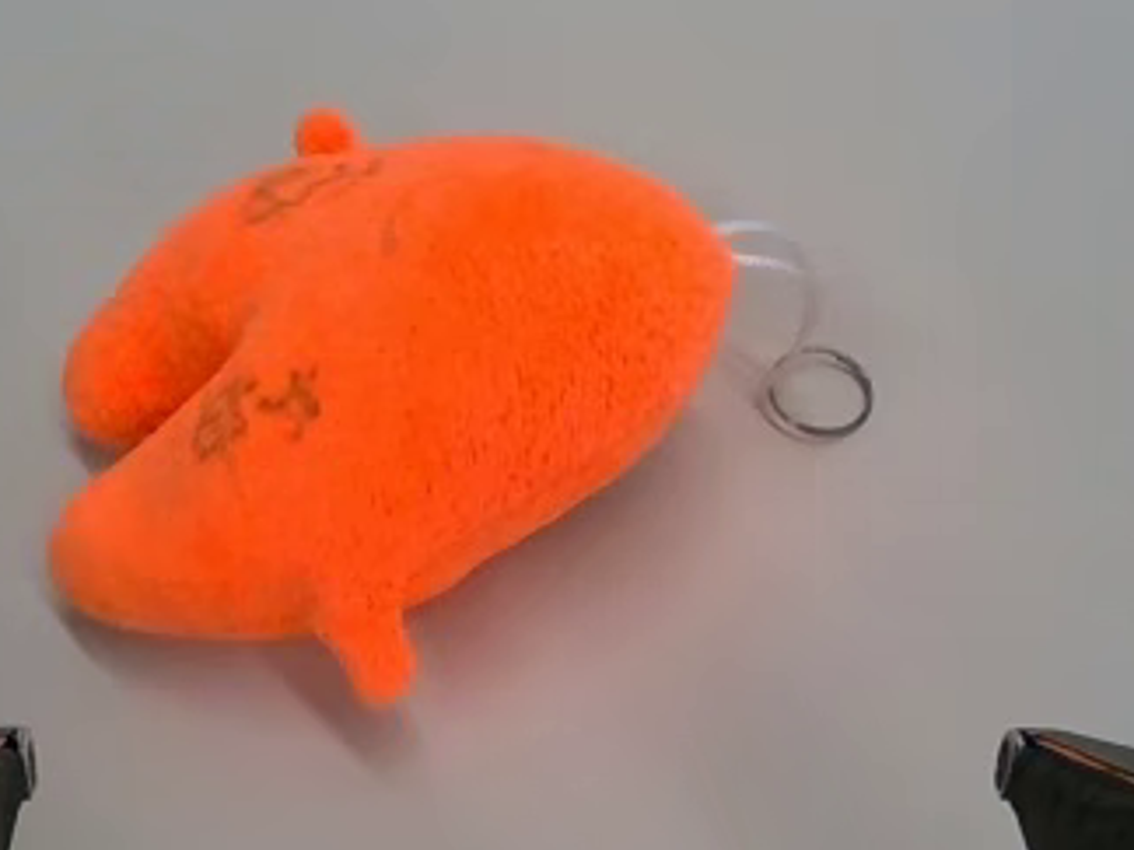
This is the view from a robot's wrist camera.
Q1. Looking at the orange plush toy, how wide is it in m? Leave out the unit.
A1. 0.103

